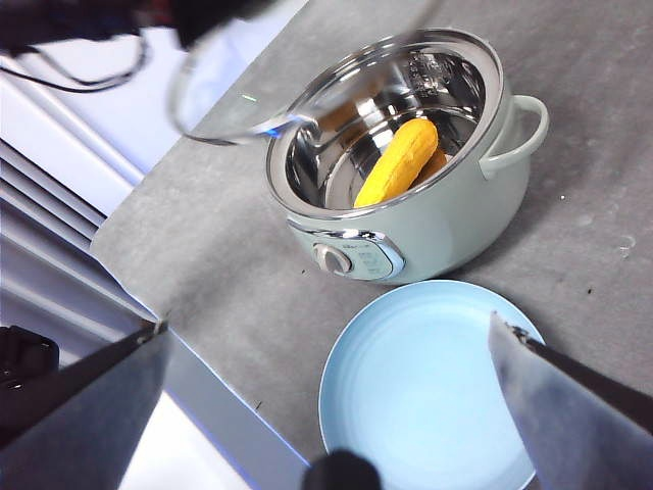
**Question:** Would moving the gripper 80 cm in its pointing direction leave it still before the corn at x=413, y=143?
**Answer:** No

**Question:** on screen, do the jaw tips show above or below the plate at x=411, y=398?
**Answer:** Above

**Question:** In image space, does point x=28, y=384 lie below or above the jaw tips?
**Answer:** Below

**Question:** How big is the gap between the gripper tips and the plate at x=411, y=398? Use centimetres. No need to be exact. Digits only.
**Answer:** 5

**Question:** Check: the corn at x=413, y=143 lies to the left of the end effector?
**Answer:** No

